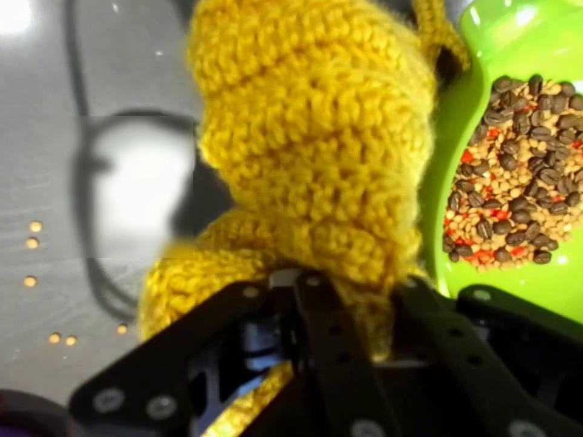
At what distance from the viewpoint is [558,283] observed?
29.2 centimetres

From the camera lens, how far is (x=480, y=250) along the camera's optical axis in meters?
0.28

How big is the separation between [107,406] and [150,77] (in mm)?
196

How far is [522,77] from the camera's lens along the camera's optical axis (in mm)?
253

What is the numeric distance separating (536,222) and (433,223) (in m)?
0.13

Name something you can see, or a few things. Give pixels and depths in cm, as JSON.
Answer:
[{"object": "green bowl", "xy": [554, 45], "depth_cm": 24.6}]

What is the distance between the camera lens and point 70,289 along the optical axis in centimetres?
25.7

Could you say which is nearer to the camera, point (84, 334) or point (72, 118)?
point (72, 118)

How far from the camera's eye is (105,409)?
0.08 metres

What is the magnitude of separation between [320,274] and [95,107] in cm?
17.0

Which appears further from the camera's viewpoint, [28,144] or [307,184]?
[28,144]

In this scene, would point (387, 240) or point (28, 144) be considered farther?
point (28, 144)

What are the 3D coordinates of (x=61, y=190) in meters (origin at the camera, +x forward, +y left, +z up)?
(0.241, 0.129, 0.016)

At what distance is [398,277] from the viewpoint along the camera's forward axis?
12.9 centimetres

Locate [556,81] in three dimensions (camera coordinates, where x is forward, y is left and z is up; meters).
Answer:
(0.258, -0.145, 0.076)

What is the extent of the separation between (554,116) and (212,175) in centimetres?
19.5

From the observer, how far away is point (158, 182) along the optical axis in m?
0.25

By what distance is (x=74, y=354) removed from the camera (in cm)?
26.9
